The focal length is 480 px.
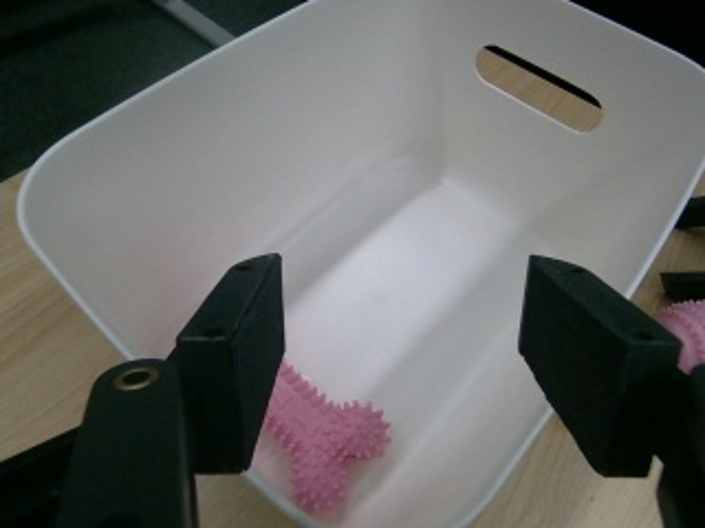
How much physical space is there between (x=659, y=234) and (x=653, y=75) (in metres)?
0.108

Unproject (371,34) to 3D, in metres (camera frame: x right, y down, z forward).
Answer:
(0.011, -0.132, 0.273)

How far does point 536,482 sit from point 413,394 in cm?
8.0

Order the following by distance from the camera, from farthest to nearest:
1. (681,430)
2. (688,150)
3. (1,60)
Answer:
1. (1,60)
2. (688,150)
3. (681,430)

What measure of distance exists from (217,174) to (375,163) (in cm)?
14.4

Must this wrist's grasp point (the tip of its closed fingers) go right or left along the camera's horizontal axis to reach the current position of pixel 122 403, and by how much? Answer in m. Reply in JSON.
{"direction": "left", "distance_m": 0.041}

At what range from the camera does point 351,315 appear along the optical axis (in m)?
0.296

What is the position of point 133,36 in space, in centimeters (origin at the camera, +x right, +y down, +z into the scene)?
(-69.0, -71.8, 150.2)

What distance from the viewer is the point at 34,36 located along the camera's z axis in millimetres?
1467

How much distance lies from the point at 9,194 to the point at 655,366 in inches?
15.74

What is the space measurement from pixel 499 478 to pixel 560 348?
1.93 inches

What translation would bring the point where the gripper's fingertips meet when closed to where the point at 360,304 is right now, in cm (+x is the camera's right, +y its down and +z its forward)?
(-0.6, 1.8, 18.7)

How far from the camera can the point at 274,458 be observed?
0.773 feet

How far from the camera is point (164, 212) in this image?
0.740 feet

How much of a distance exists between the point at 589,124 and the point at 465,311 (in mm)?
235

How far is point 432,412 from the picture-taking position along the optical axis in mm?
267

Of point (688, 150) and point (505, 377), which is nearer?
point (688, 150)

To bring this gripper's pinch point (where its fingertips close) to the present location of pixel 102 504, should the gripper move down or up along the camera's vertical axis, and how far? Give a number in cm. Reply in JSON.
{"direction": "down", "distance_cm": 1.7}

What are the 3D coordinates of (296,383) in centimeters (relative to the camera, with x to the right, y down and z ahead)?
(-2.9, 6.1, 24.3)

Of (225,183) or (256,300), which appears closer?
(256,300)

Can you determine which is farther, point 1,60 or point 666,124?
point 1,60

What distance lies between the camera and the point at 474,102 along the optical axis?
30.9 centimetres

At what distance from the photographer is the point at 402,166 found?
360mm

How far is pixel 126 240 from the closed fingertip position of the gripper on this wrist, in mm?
151

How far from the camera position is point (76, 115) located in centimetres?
129.7

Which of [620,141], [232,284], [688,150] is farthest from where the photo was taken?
[620,141]

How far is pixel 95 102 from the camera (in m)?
1.330
